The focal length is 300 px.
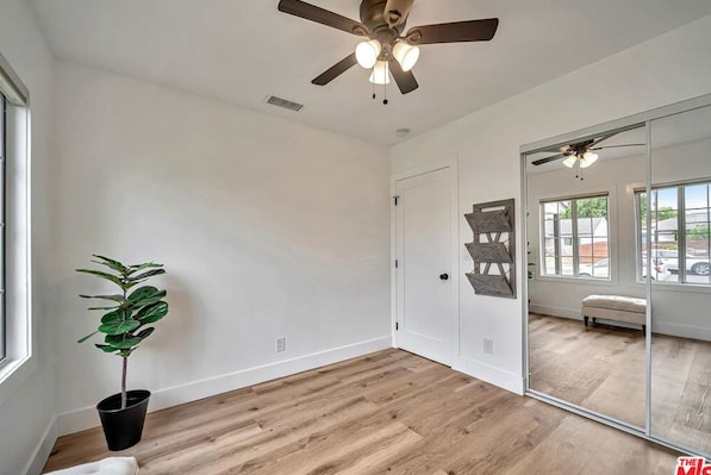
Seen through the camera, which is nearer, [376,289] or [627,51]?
[627,51]

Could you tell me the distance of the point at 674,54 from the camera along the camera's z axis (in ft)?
6.53

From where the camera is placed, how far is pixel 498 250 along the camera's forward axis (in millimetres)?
2836

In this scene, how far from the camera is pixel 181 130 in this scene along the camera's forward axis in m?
2.63

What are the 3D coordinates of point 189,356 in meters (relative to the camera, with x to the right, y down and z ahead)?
(-1.43, 1.03, 2.57)

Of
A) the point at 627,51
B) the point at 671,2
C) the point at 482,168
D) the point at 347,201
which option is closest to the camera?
the point at 671,2

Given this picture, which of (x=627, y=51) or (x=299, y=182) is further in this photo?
(x=299, y=182)

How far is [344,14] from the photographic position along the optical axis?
5.95 ft

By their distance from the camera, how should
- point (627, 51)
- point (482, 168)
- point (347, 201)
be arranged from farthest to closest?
point (347, 201) > point (482, 168) > point (627, 51)

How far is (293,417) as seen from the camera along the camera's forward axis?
2.33m

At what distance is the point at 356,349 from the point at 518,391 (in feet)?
5.57

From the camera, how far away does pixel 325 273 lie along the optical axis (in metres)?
3.42

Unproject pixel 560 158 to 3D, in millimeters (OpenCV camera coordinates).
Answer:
(1759, -673, 2668)

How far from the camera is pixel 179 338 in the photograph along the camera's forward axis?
252cm

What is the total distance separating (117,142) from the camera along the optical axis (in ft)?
7.71

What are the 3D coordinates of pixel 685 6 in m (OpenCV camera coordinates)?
(1.88, -1.31, 1.80)

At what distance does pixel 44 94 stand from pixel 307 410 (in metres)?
2.89

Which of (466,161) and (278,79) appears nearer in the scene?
(278,79)

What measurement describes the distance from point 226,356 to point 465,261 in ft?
8.17

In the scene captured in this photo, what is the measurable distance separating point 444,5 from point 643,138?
167cm

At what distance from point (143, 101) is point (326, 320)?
8.70ft

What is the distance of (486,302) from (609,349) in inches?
44.2

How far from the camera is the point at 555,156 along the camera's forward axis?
2.65 meters
